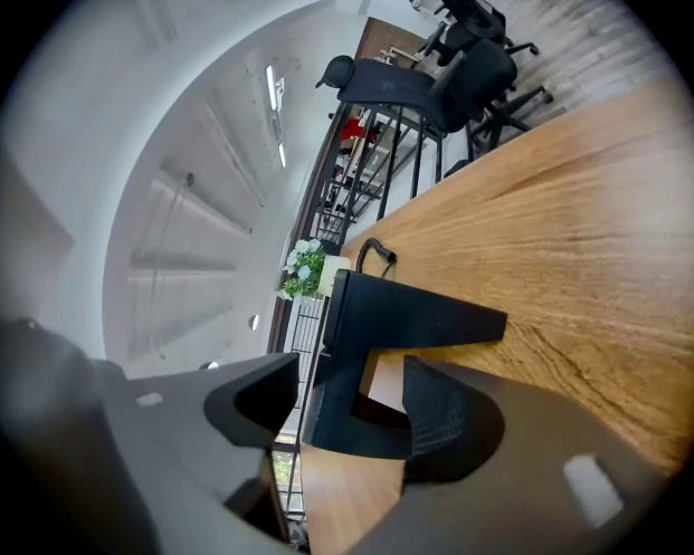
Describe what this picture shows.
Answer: A tilted fisheye view shows a gripper around a black angular object on a wooden table, with flowers, black office chairs and a railing in a bright room behind.
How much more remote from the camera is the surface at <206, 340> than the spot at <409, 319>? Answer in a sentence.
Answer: Taking the spot at <409, 319> as the reference, the surface at <206, 340> is farther away by 13.0 feet.
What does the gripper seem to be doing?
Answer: It seems to be reaching for or grasping a black angular object on the wooden table.
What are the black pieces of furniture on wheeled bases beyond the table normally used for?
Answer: They are office chairs, used for sitting at a desk or table.
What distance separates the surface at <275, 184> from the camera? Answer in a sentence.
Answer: The distance from the camera to the surface at <275, 184> is 17.9 feet.
